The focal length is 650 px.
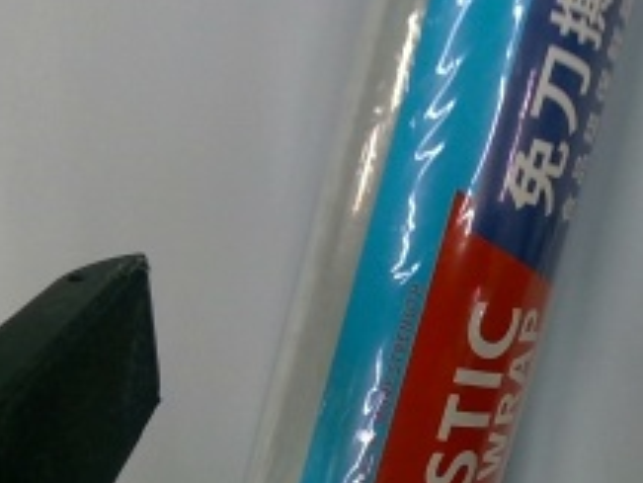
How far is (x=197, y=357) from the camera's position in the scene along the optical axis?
0.694 ft

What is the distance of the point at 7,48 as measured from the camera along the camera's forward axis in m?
0.23

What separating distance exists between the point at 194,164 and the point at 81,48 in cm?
5.9

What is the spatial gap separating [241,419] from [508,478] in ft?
0.28

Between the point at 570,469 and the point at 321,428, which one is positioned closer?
the point at 321,428

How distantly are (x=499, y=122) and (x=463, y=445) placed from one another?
64mm

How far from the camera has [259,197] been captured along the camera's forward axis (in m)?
0.20

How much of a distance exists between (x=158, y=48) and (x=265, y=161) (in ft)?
0.17

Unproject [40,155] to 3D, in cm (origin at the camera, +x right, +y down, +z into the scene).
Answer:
(-9.9, -3.0, 23.2)

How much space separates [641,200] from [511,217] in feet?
0.19

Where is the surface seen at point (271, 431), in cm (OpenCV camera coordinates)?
(-1.6, 6.0, 20.3)

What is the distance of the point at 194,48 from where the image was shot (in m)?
0.21

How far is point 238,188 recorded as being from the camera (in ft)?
0.67

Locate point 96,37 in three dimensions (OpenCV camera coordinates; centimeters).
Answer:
(-7.5, -6.9, 22.1)

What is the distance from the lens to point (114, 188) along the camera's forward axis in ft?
0.72

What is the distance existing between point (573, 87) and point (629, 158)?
0.05m

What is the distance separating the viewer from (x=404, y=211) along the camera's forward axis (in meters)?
0.13

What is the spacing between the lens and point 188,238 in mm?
211

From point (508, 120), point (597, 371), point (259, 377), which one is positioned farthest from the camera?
point (259, 377)

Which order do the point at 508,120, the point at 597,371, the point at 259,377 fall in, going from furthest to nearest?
the point at 259,377
the point at 597,371
the point at 508,120

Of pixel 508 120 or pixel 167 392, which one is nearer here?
pixel 508 120

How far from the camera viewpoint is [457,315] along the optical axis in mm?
123

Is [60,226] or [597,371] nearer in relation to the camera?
[597,371]
